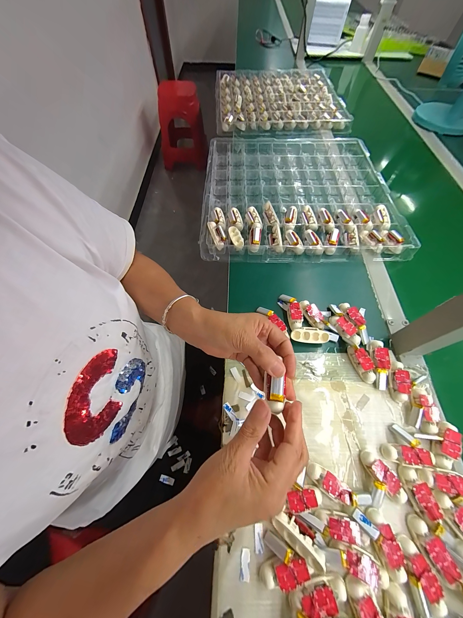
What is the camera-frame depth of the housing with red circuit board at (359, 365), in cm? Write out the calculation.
Edge pixels: (350, 346), (372, 384)
True size across the view ~ 7.4 cm
Size in the image = sqrt((372 - 350)**2 + (384 - 346)**2) = 44 px
Focal length ~ 220 px
Depth = focal length * true size / size in the image = 220 * 7.4 / 44 = 37.0 cm
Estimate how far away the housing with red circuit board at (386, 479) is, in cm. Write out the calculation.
Edge pixels: (359, 453), (406, 500)
True size across the view ~ 9.0 cm
Size in the image = sqrt((406 - 359)**2 + (500 - 453)**2) = 66 px
Depth = focal length * true size / size in the image = 220 * 9.0 / 66 = 30.0 cm
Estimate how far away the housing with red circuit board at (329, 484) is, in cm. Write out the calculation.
Edge pixels: (308, 465), (351, 505)
True size across the view ~ 7.9 cm
Size in the image = sqrt((351 - 308)**2 + (505 - 465)**2) = 59 px
Depth = focal length * true size / size in the image = 220 * 7.9 / 59 = 29.5 cm
